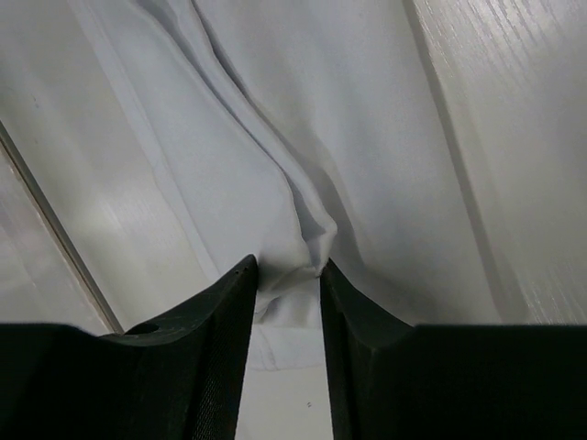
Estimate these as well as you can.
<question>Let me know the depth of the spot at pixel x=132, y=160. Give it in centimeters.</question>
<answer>23.3 cm</answer>
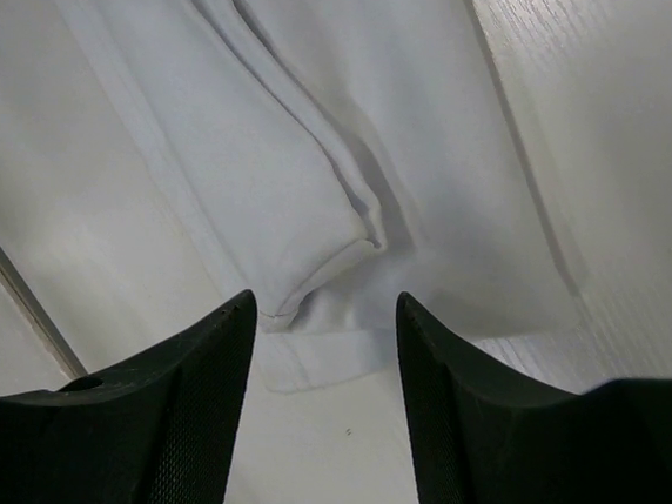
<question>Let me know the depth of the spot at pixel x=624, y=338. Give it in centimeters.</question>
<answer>15.6 cm</answer>
